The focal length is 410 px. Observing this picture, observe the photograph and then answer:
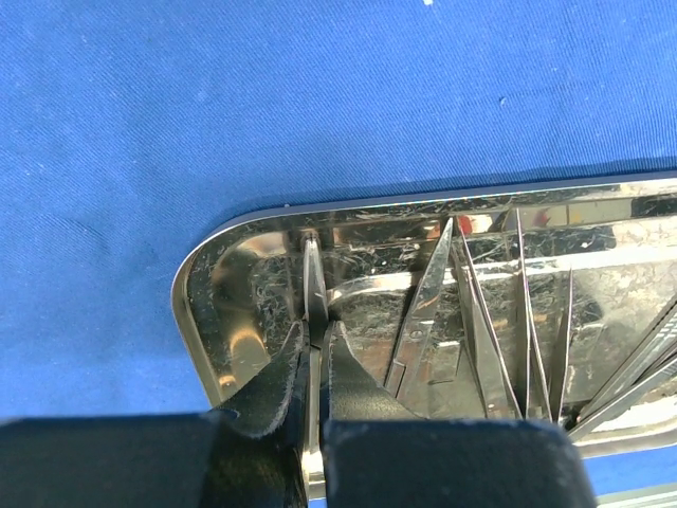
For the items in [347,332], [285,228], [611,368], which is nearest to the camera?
[285,228]

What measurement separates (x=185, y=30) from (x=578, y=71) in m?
0.095

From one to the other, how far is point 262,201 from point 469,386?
12.3cm

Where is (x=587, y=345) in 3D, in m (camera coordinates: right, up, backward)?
(0.102, -0.037, -0.172)

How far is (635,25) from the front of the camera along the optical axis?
9.9 centimetres

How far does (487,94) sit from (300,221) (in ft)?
0.193

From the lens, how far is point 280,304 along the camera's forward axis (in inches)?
5.35

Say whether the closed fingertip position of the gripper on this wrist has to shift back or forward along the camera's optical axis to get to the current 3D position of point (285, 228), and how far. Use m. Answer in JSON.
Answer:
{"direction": "back", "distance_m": 0.032}

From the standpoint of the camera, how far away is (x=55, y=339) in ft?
0.441

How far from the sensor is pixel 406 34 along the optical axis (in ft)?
0.307

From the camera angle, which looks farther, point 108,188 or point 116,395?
point 116,395

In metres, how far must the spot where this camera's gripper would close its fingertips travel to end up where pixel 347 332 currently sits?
0.009

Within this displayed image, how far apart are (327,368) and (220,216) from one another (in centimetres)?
5.1

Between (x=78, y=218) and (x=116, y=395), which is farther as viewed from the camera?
(x=116, y=395)

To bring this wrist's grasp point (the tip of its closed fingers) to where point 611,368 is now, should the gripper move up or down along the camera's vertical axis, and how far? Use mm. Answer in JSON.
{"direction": "down", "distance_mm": 26}

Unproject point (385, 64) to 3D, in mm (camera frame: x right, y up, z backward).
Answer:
(9, 46, -97)

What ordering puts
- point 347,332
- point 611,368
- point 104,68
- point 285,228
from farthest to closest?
point 611,368 → point 347,332 → point 285,228 → point 104,68

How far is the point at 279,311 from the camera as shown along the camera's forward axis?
0.452 ft

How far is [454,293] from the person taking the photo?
5.69 inches

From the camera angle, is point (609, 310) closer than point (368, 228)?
No

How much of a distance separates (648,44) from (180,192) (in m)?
0.125

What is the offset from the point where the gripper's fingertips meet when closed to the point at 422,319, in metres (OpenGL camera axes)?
(0.036, 0.002, -0.001)

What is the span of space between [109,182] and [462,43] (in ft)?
0.309

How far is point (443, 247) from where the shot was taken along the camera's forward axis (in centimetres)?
13.0

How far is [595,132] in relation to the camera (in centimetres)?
11.4

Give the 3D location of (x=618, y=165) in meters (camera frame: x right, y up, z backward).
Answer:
(0.081, 0.027, -0.121)

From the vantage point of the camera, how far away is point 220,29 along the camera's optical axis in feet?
0.291
